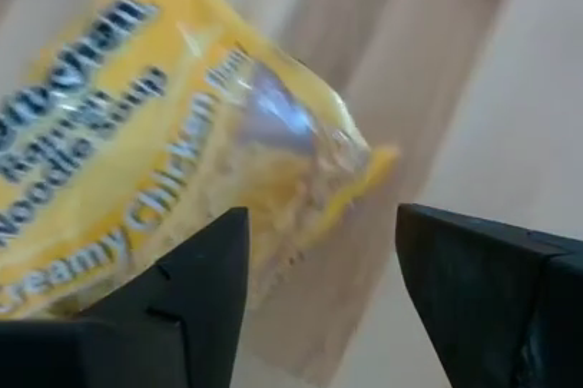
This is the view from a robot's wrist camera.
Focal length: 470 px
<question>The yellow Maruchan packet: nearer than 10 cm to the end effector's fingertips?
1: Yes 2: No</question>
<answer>1</answer>
